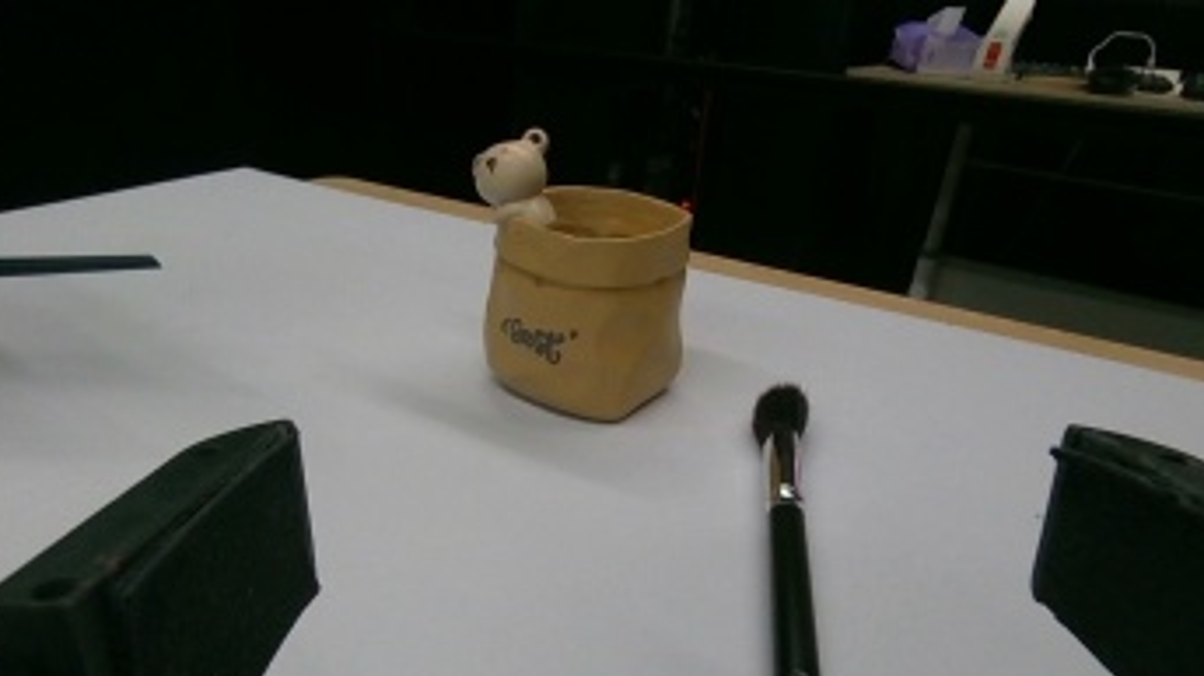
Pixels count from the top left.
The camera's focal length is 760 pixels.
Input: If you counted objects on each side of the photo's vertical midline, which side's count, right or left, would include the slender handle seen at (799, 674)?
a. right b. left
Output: a.
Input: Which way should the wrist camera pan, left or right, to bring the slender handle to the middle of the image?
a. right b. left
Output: a.
